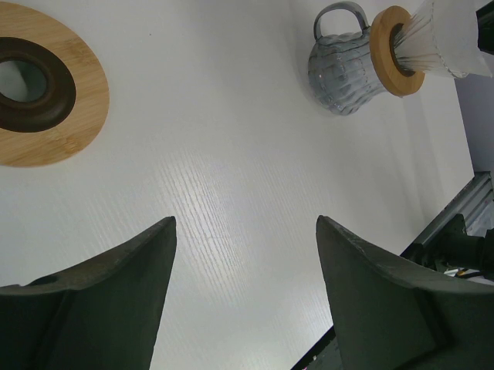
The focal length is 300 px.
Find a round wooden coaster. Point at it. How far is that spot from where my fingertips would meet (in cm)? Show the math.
Where the fingertips would meet: at (245, 223), depth ~ 14.9 cm
Round wooden coaster: at (81, 112), depth ~ 24.2 cm
Forward = object depth - fingertip depth = 24.2 - 14.9 = 9.3 cm
Right of the fingertips ~ -13.4 cm
Down from the fingertips ~ -7.9 cm
Straight-line distance = sqrt(forward**2 + right**2 + down**2) = sqrt(9.3**2 + (-13.4)**2 + (-7.9)**2) = 18.1 cm
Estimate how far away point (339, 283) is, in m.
0.12
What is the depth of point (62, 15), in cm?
24.5
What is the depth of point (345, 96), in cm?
38.1
